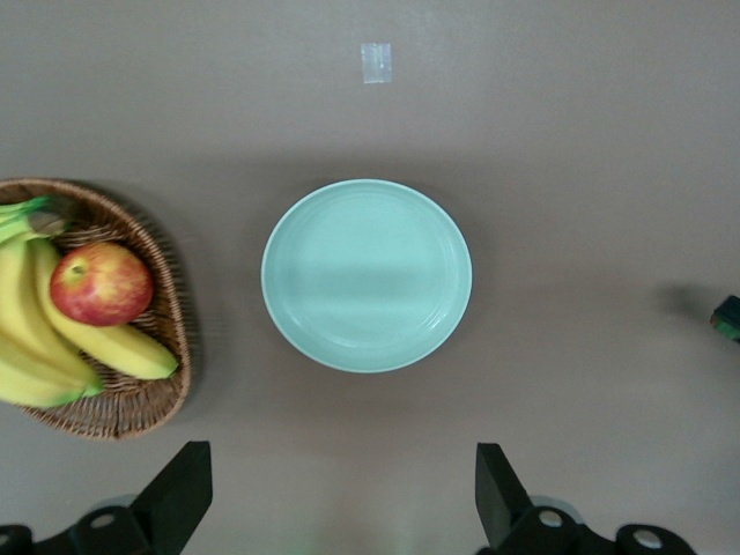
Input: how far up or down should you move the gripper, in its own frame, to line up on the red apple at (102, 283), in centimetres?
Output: You'd move 4.3 cm up.
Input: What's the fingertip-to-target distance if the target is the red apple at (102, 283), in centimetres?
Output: Distance is 30.5 cm.
